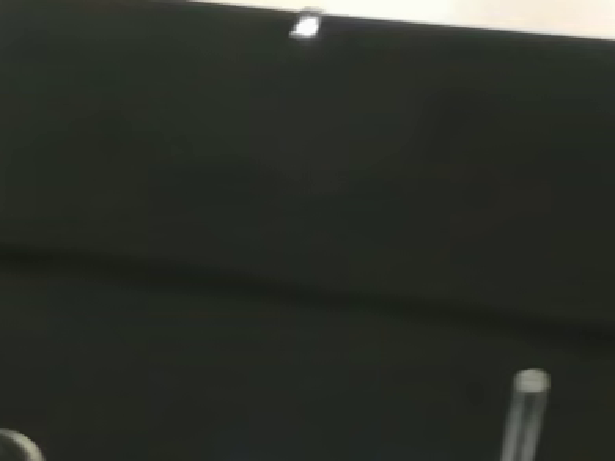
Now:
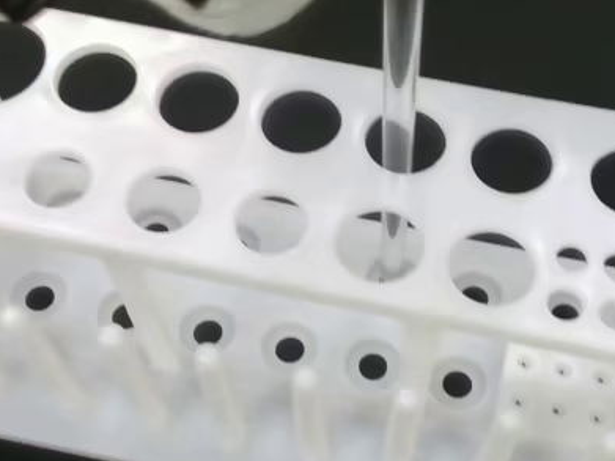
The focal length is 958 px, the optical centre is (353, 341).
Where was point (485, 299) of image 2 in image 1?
out of view
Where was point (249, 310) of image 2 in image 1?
out of view
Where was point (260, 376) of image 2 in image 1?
out of view
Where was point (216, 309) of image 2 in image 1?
out of view
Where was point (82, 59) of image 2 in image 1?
out of view
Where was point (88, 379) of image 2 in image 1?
out of view
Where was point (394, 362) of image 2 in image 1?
out of view
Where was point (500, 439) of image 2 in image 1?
out of view
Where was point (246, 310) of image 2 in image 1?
out of view
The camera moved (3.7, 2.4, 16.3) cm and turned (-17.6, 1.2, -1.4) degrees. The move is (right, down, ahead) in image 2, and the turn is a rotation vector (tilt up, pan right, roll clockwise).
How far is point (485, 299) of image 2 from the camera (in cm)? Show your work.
In image 1: out of view, so can't triangulate
Depth by eye ≈ 33.6 cm
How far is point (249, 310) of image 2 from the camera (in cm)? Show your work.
In image 1: out of view, so can't triangulate
Depth by eye ≈ 32.6 cm
